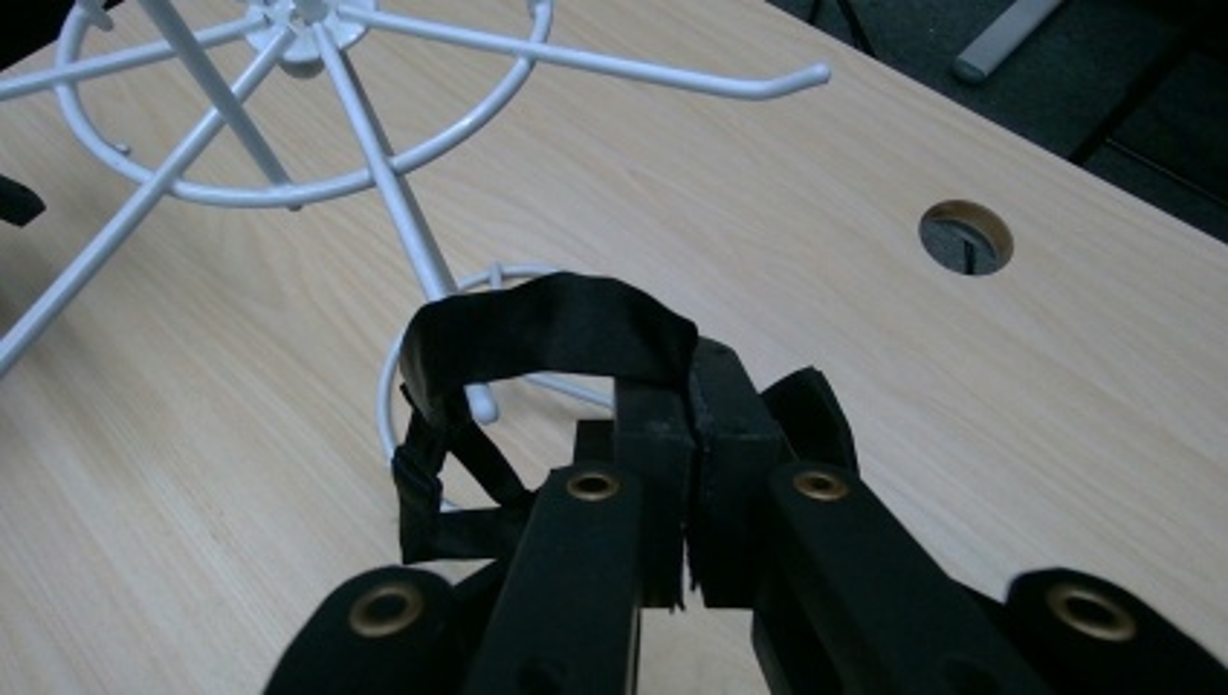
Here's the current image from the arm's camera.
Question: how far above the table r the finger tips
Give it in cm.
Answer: 18.5

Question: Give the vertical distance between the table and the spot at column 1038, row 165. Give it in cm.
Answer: 0.0

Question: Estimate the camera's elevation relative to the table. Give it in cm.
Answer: 29.1

